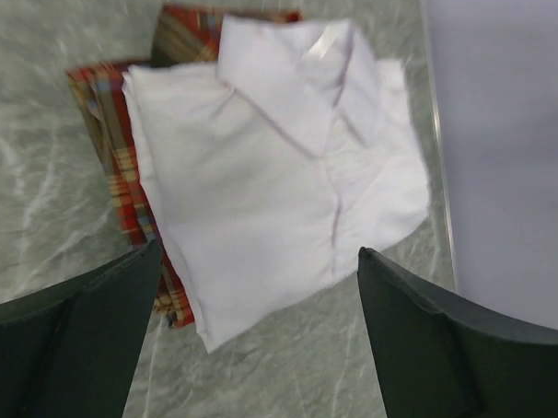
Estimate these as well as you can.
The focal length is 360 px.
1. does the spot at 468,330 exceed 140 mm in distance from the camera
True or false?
False
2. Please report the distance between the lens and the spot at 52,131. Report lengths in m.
Around 0.253 m.
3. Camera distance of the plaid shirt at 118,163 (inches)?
It's 9.8 in away.
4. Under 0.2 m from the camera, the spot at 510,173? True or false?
False
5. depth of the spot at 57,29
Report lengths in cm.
Close to 25.5 cm.
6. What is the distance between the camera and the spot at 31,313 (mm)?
Somewhere near 75 mm.
